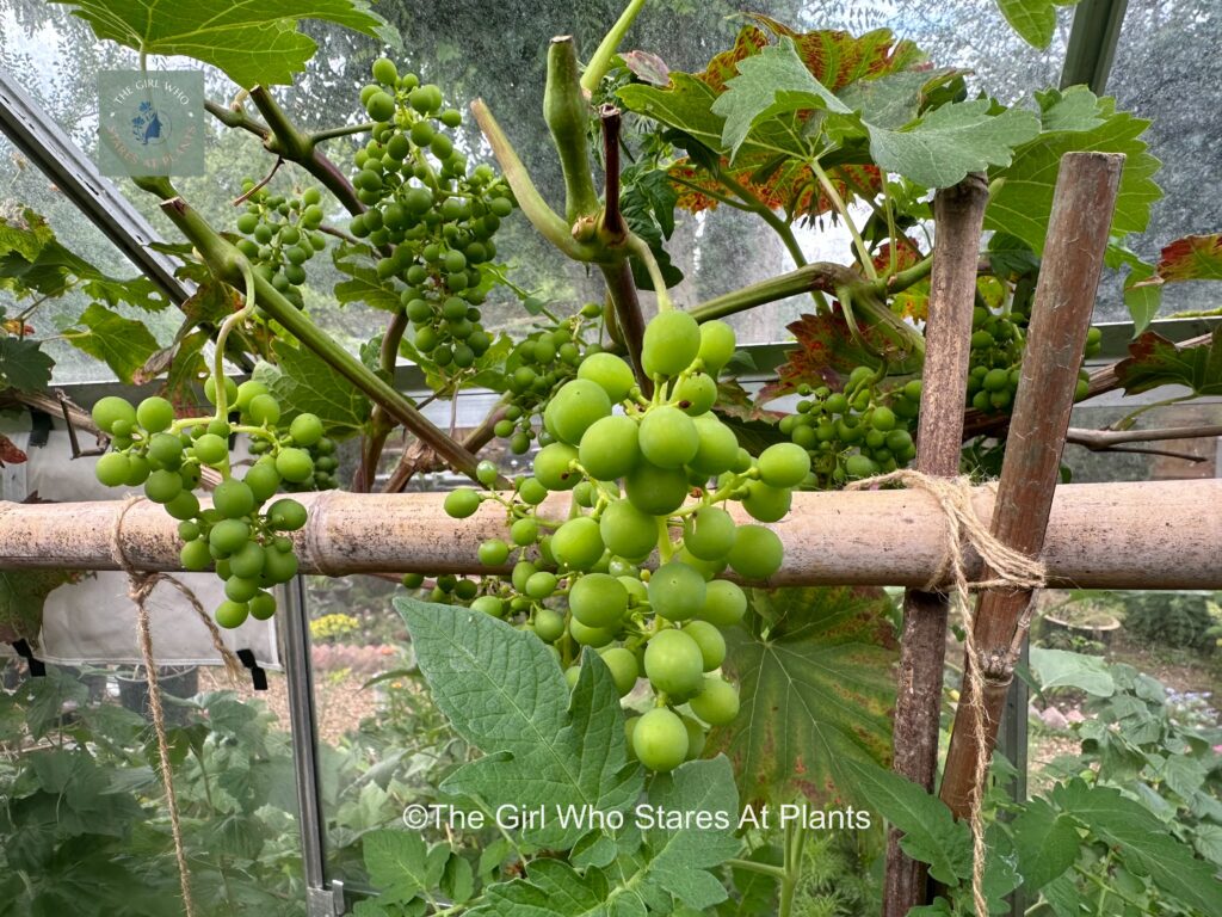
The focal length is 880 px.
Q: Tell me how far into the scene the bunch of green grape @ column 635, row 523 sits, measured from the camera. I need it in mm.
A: around 238 millimeters
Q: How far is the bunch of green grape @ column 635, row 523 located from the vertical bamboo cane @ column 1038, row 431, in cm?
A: around 14.9 centimeters
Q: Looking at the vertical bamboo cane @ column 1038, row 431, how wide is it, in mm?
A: around 18 millimeters
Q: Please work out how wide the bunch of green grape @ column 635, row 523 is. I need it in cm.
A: around 9.5 centimeters
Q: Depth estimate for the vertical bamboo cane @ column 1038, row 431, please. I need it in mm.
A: around 293 millimeters
